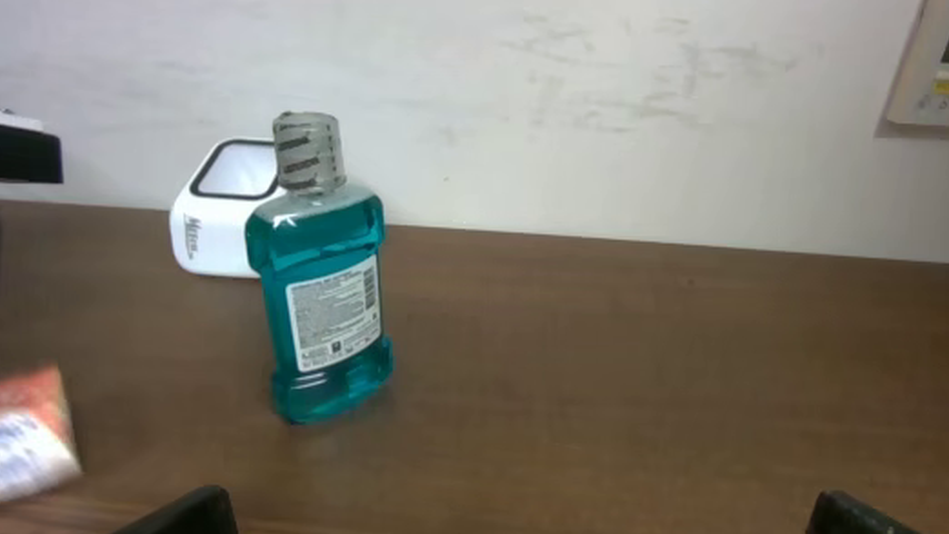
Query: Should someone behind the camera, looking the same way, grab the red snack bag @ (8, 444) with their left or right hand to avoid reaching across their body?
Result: left
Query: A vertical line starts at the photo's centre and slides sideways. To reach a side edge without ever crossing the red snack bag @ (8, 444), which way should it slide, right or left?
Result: right
